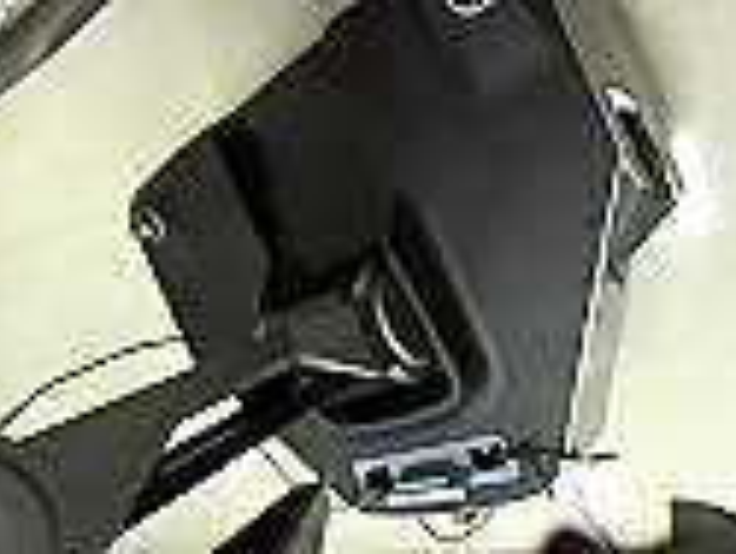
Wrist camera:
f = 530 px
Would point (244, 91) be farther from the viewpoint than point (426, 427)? Yes.
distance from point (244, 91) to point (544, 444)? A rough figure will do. 0.77 meters.
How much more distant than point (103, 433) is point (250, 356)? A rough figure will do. 0.18 meters.
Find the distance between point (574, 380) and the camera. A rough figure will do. 0.50 meters.
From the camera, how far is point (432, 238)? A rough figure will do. 0.54 meters.
